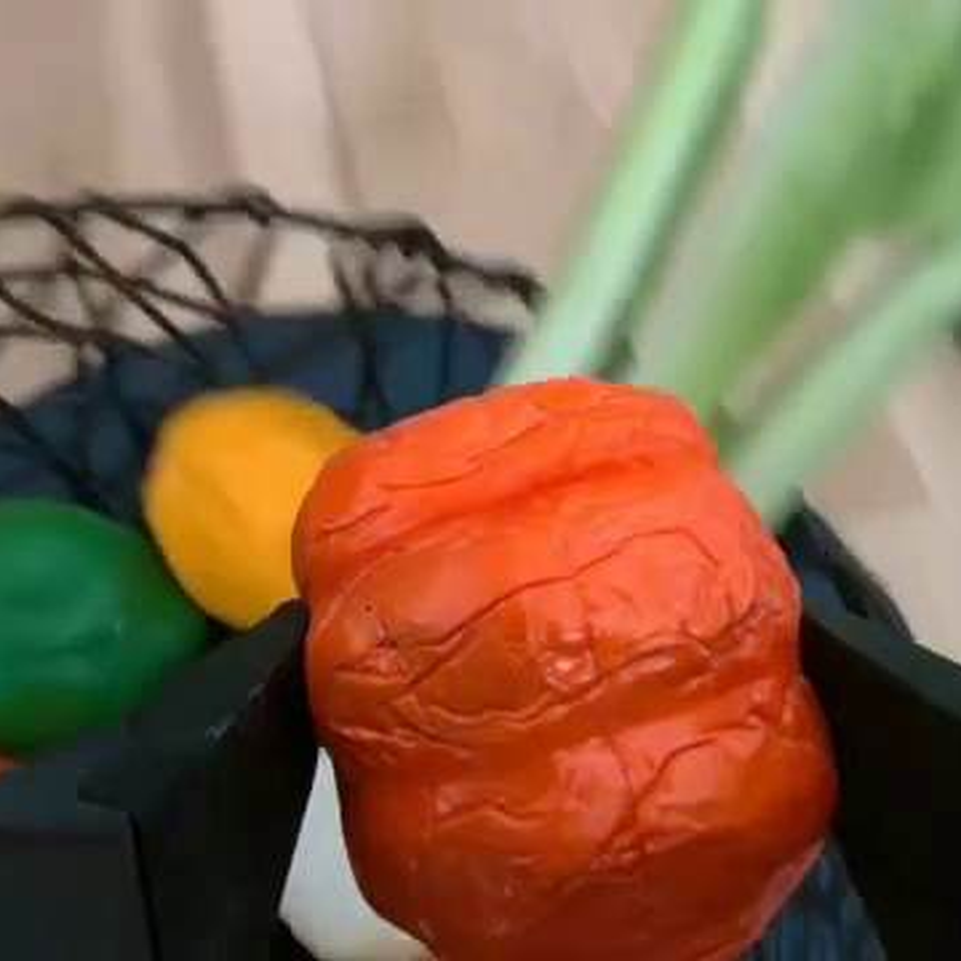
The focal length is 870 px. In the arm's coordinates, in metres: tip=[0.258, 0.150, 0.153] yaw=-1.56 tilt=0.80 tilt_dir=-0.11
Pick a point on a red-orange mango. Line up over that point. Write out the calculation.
Red-orange mango: at (556, 642)
Spot straight below the gripper: (547, 633)
Error right in the picture ~ -0.005 m
Error up in the picture ~ -0.008 m
Picture right, in the arm's axes = (cos(yaw), sin(yaw)) = (cos(-1.56), sin(-1.56)) = (0.011, -1.000)
Picture up, in the arm's axes = (-sin(yaw), cos(yaw)) = (1.000, 0.011)
Move = error right * picture right + error up * picture up = -0.005 * (0.011, -1.000) + (-0.008) * (1.000, 0.011) = (-0.008, 0.005) m
Target = tip + move = (0.258, 0.150) + (-0.008, 0.005) = (0.250, 0.155) m
Length of the move = sqrt((-0.008)**2 + 0.005**2) = 0.009 m
Lined up already (within 0.02 m)? 0.009 < 0.02, so yes
